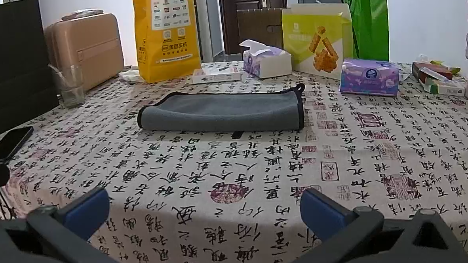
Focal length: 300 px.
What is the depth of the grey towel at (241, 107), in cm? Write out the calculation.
True size: about 28.7 cm
Endpoints: (139, 111), (302, 106)
Size in pixels = sqrt((302 - 139)^2 + (111 - 106)^2) = 163 px
Depth = focal length * true size / size in pixels = 300 * 28.7 / 163 = 52.8 cm
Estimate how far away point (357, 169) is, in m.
0.34
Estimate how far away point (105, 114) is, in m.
0.66
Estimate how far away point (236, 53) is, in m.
5.19
